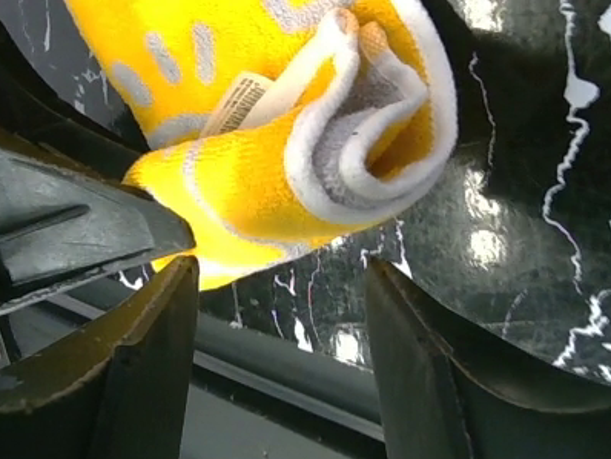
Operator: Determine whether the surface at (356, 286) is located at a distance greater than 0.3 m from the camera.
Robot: no
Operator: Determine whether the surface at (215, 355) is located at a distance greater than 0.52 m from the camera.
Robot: no
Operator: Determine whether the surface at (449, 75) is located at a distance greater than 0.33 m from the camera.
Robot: no
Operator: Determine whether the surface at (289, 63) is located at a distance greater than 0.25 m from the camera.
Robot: no
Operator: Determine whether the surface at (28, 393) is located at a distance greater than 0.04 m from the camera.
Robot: yes
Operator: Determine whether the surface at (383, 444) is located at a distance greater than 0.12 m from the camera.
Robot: yes
